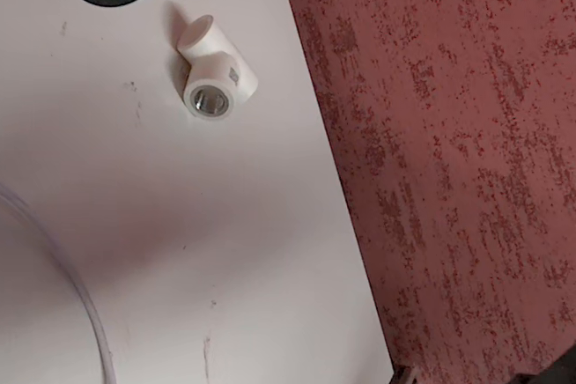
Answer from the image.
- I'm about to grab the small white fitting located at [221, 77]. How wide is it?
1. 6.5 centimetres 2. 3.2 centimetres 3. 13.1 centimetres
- 1.
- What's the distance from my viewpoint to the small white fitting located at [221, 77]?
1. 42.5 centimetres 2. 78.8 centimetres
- 1.
